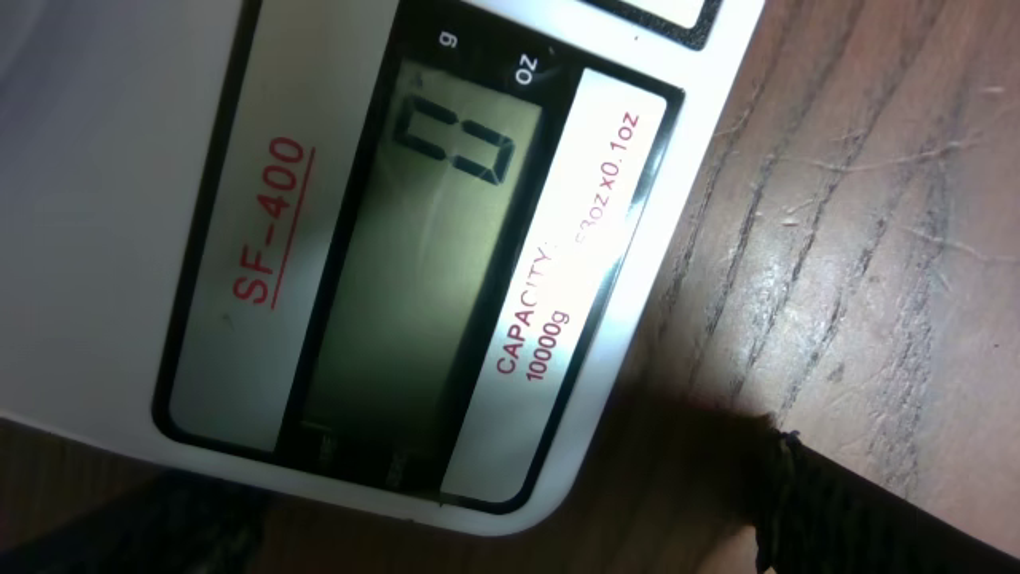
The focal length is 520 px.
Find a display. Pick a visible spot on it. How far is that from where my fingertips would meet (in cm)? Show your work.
Where the fingertips would meet: at (507, 471), depth ~ 9.5 cm
Display: at (458, 128), depth ~ 7.0 cm
Ahead = object depth - fingertip depth = 7.0 - 9.5 = -2.5 cm
Right of the fingertips ~ -0.6 cm
Down from the fingertips ~ -5.5 cm
Straight-line distance = sqrt(ahead**2 + right**2 + down**2) = sqrt((-2.5)**2 + (-0.6)**2 + (-5.5)**2) = 6.1 cm
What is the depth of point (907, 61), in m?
0.084
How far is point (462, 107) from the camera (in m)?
0.069
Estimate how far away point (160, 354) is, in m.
0.072
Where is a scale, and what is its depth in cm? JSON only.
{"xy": [345, 193], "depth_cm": 7.0}
